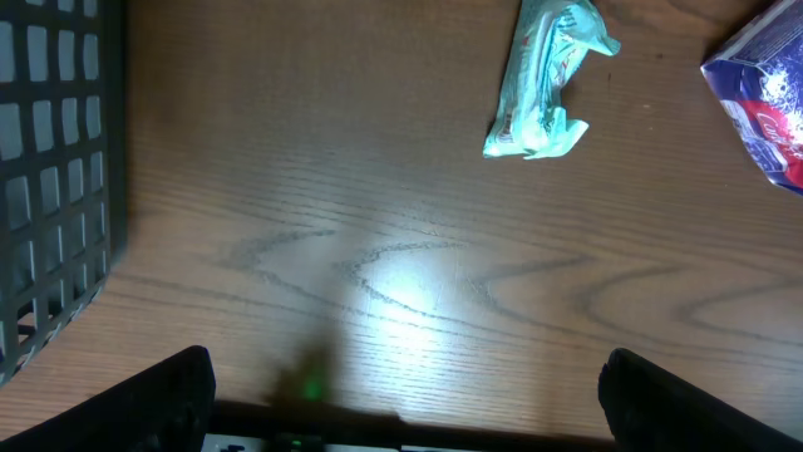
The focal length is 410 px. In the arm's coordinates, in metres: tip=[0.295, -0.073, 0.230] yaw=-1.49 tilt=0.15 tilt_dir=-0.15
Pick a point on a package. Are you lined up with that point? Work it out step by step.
Package: pixel (754, 69)
Going straight down, the gripper lands at: (393, 176)
Offset right in the picture ~ 0.228 m
Offset up in the picture ~ 0.082 m
Picture right, in the arm's axes = (cos(yaw), sin(yaw)) = (cos(-1.49), sin(-1.49)) = (0.081, -0.997)
Picture up, in the arm's axes = (-sin(yaw), cos(yaw)) = (0.997, 0.081)
Move = offset right * picture right + offset up * picture up = 0.228 * (0.081, -0.997) + 0.082 * (0.997, 0.081) = (0.100, -0.221) m
Target = tip + move = (0.295, -0.073) + (0.100, -0.221) = (0.395, -0.294) m
Length of the move = sqrt(0.100**2 + (-0.221)**2) = 0.243 m
Lined up (within 0.02 m)? 0.243 >= 0.02, so no
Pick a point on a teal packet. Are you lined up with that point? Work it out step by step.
Teal packet: pixel (561, 32)
Going straight down, the gripper lands at: (393, 176)
Offset right in the picture ~ 0.101 m
Offset up in the picture ~ 0.101 m
Picture right, in the arm's axes = (cos(yaw), sin(yaw)) = (cos(-1.49), sin(-1.49)) = (0.081, -0.997)
Picture up, in the arm's axes = (-sin(yaw), cos(yaw)) = (0.997, 0.081)
Move = offset right * picture right + offset up * picture up = 0.101 * (0.081, -0.997) + 0.101 * (0.997, 0.081) = (0.109, -0.093) m
Target = tip + move = (0.295, -0.073) + (0.109, -0.093) = (0.404, -0.166) m
Length of the move = sqrt(0.109**2 + (-0.093)**2) = 0.143 m
Lined up (within 0.02 m)? 0.143 >= 0.02, so no
